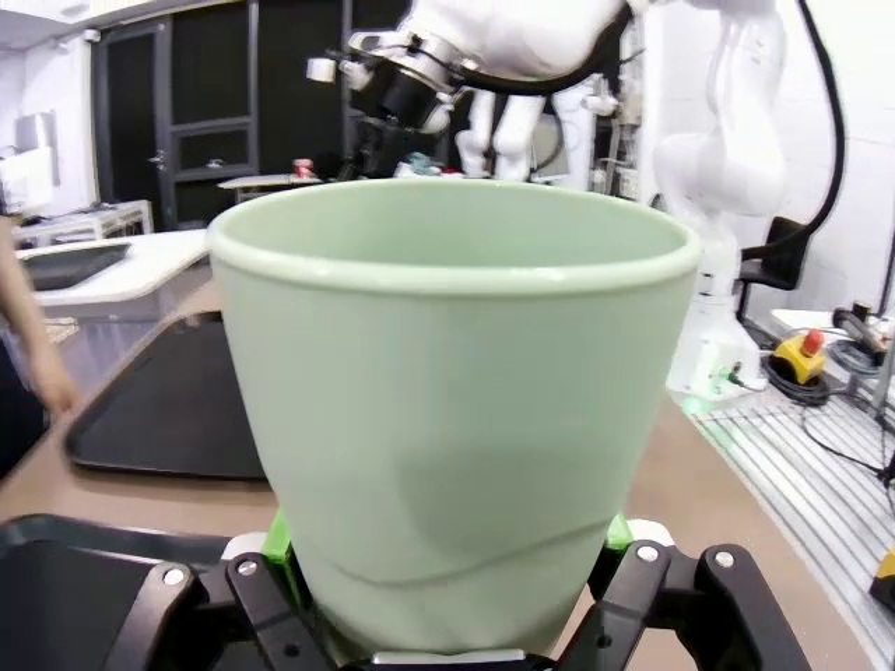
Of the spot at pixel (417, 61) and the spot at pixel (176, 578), the spot at pixel (176, 578) is lower.
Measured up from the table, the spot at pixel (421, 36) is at thirteen inches.
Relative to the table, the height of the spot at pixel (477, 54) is thirteen inches.
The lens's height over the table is nine inches.
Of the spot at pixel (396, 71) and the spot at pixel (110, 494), the spot at pixel (396, 71) is higher.
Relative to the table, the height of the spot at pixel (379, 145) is nine inches.
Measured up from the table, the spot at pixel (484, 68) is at twelve inches.
